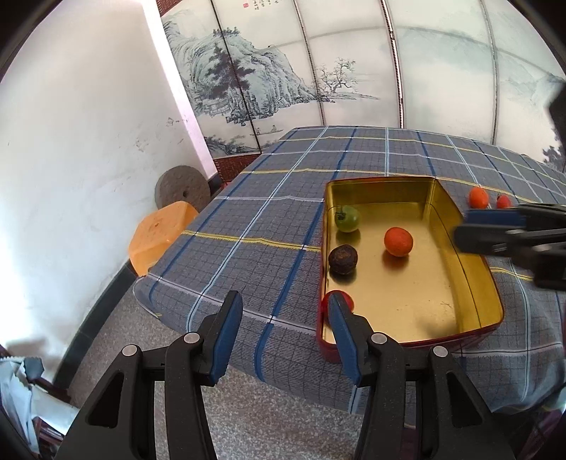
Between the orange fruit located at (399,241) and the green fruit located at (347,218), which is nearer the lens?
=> orange fruit
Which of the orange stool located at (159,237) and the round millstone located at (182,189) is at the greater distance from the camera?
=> round millstone
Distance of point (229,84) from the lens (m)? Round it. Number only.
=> 1.14
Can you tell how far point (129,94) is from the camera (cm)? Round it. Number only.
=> 95
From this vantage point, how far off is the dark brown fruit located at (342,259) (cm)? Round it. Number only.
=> 23
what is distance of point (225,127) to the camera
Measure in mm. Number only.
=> 1408
